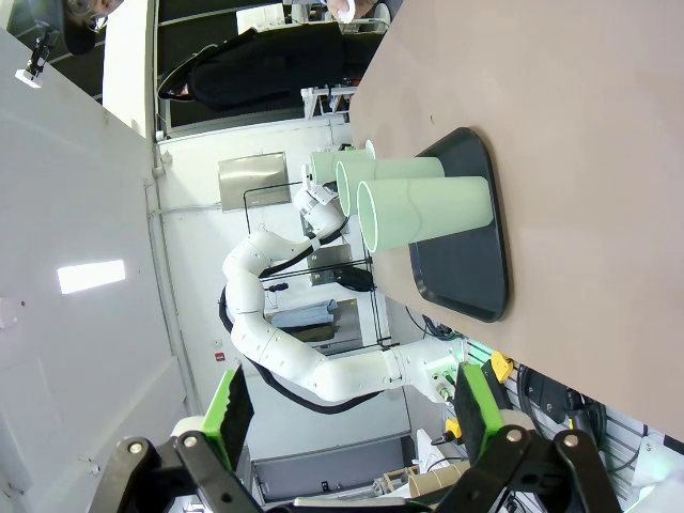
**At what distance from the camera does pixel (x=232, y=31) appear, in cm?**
400.5 cm.

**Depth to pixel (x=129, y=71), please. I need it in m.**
3.549 m.

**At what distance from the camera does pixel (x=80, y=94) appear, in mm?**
2385 mm.

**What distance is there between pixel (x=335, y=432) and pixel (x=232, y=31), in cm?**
511.5 cm.

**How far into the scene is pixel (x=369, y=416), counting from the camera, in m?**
4.557 m.

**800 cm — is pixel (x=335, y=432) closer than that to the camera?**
Yes.

